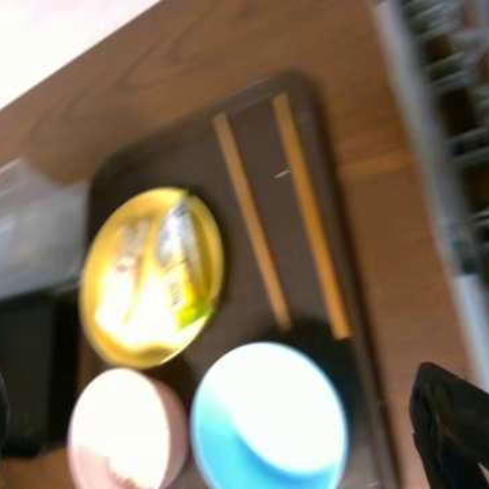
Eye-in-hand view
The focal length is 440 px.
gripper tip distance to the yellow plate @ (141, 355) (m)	0.365
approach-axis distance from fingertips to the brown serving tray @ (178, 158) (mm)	414
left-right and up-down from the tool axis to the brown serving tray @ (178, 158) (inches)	left by 1.0, down by 1.9
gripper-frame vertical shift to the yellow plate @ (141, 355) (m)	down by 0.218
